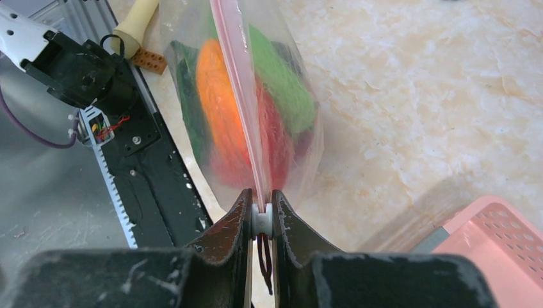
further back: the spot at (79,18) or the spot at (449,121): the spot at (79,18)
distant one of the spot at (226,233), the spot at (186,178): the spot at (186,178)
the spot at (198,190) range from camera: 42.6 cm
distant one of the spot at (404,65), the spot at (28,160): the spot at (28,160)
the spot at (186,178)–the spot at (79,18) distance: 42.1 cm
